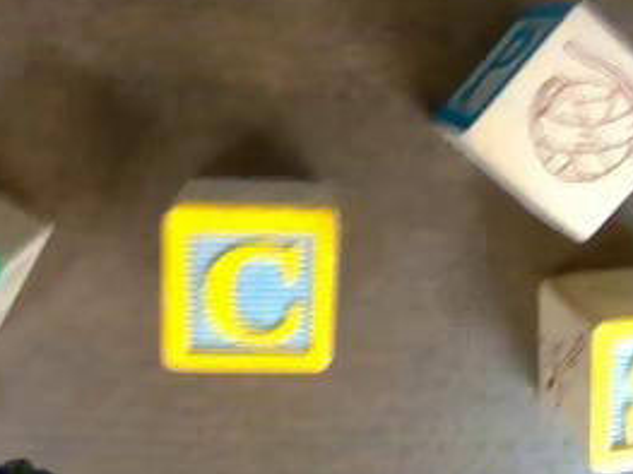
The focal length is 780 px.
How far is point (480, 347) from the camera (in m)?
0.174
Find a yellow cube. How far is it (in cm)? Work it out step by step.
Position in the image: (249, 232)
Endpoints: (164, 276), (335, 276)
Size in pixels = 335 − 164 = 171 px
Real size ≈ 3.0 cm
Depth = focal length × real size ÷ size in pixels = 780 × 3.0 ÷ 171 = 13.7 cm
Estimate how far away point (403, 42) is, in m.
0.159
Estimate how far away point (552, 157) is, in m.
0.137
